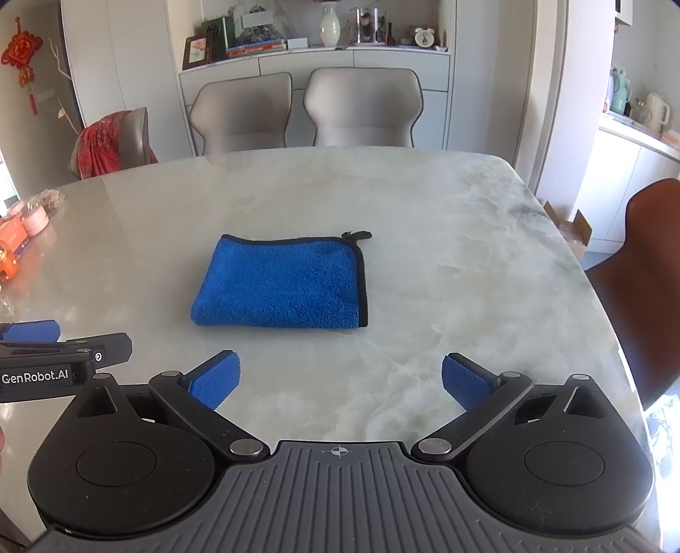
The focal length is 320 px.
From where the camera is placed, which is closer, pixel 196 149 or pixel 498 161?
pixel 498 161

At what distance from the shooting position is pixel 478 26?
899 millimetres

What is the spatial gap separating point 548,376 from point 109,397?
0.355 meters

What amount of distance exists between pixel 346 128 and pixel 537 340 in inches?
42.99

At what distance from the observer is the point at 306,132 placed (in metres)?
1.214

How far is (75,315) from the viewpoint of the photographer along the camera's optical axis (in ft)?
1.183

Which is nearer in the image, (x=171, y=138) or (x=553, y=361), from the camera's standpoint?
(x=553, y=361)

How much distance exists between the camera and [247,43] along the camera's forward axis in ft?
4.076

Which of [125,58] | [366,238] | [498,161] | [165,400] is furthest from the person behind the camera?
[125,58]

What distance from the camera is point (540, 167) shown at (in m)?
1.085

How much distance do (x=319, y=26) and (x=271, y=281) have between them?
141.9 centimetres

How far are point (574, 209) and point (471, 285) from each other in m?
1.290

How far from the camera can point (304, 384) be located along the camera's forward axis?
29.3 cm

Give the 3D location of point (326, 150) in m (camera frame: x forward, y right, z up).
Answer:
(0.677, -0.034, 0.296)

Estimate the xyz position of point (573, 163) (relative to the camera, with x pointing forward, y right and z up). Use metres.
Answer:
(1.018, 0.979, 0.502)

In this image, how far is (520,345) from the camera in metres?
0.306

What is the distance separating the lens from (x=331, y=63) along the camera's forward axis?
1.109m

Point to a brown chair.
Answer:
(638, 272)
